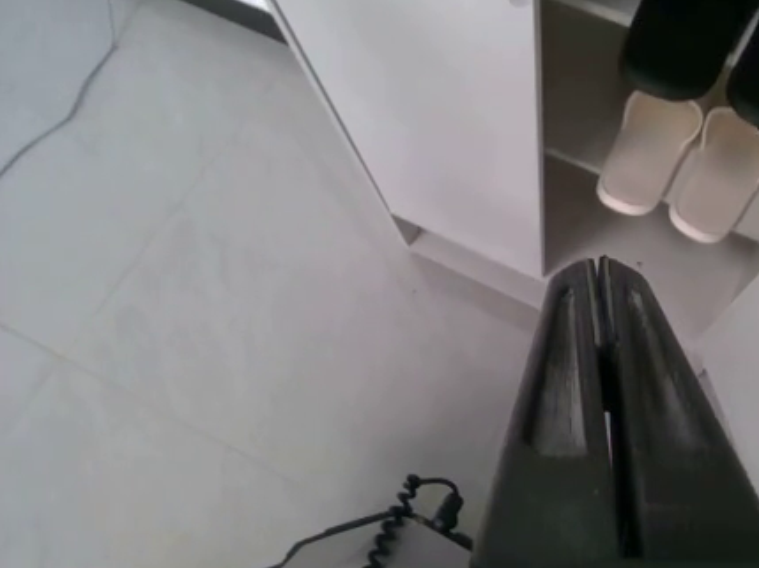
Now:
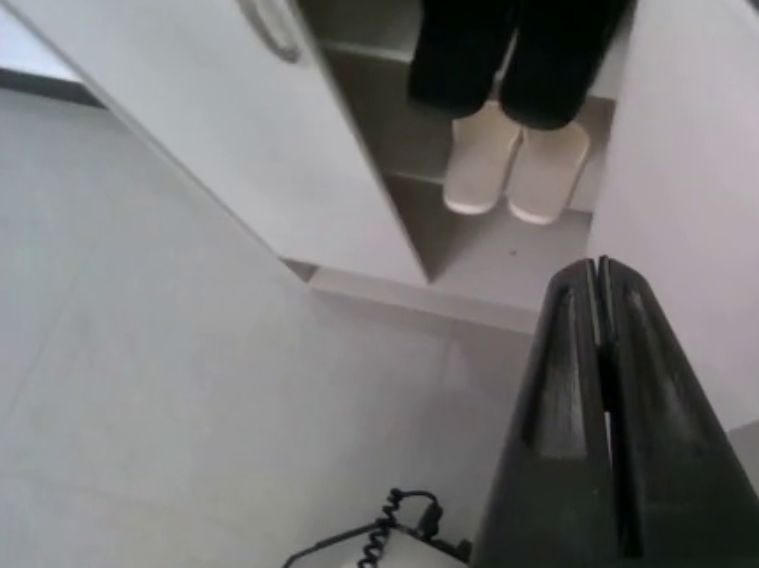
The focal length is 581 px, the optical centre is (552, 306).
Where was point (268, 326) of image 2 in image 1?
[361, 279]
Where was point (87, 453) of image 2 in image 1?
[158, 366]
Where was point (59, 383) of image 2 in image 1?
[148, 288]
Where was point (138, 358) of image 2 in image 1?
[228, 281]
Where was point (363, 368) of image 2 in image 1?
[448, 347]
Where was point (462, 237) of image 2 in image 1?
[587, 235]
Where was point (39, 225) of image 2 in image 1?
[166, 127]
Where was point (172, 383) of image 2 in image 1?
[254, 315]
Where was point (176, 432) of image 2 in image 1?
[246, 366]
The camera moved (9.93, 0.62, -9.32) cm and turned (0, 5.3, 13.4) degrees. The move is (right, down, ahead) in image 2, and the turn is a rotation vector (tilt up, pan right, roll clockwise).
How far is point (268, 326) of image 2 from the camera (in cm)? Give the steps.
Same point in image 1: (361, 279)
Lens distortion: small
With the camera's turn undone = (361, 279) rotated by (0, -5.3, -13.4) degrees = (299, 331)
Shift in x = 299 - 268 = 31 px
Pixels from centre = 299 - 552 = -253 px
Depth = (focal length × move right - pixels from centre × move ahead) / shift = (581 × 9.93 - (-253) × (-9.32)) / 31 = (5769.33 - 2357.96) / 31 = 3411.37 / 31 = 110.0 cm
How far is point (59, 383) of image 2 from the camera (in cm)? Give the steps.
Same point in image 1: (148, 288)
Lens distortion: small
With the camera's turn undone = (148, 288) rotated by (0, -5.3, -13.4) degrees = (71, 394)
Shift in x = 71 - 59 = 12 px
Pixels from centre = 71 - 552 = -481 px
Depth = (focal length × move right - pixels from centre × move ahead) / shift = (581 × 9.93 - (-481) × (-9.32)) / 12 = (5769.33 - 4482.92) / 12 = 1286.41 / 12 = 107.2 cm
